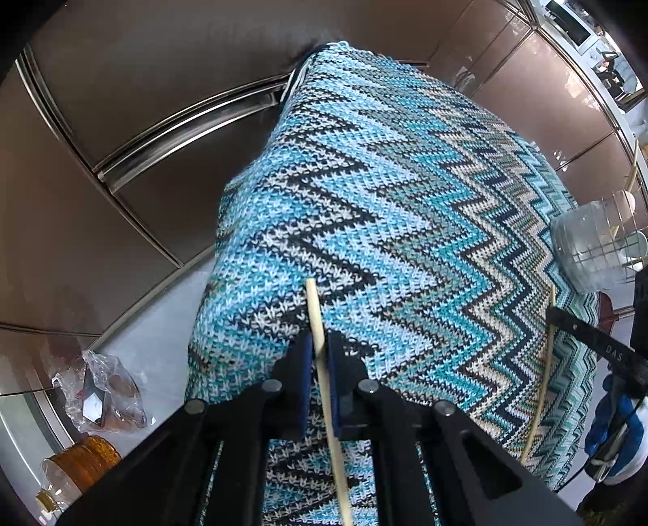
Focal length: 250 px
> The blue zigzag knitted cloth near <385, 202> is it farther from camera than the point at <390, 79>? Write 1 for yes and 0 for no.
0
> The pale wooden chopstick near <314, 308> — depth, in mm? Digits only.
123
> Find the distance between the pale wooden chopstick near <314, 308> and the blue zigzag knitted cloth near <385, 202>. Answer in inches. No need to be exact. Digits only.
3
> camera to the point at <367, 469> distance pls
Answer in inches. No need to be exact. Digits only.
4
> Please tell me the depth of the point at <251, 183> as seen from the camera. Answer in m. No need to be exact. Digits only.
0.15
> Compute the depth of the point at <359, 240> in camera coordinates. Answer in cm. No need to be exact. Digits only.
14
